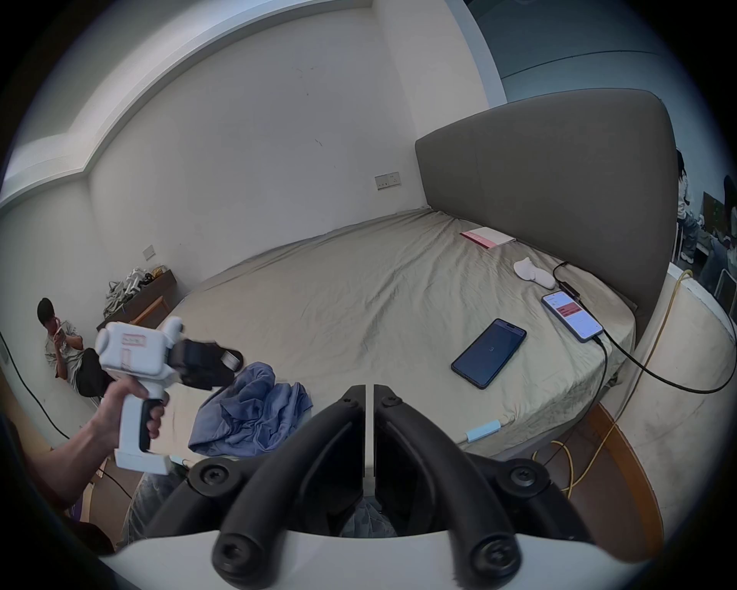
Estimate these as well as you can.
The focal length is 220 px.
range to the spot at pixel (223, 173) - 1177 mm.
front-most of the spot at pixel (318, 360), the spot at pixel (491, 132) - The spot at pixel (318, 360).
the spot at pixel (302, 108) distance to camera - 1068 mm.
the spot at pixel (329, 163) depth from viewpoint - 1291 mm.
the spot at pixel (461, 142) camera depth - 751 mm.
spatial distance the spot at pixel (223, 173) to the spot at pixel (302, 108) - 720 mm.
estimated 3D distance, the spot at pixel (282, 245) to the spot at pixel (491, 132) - 1456 mm.
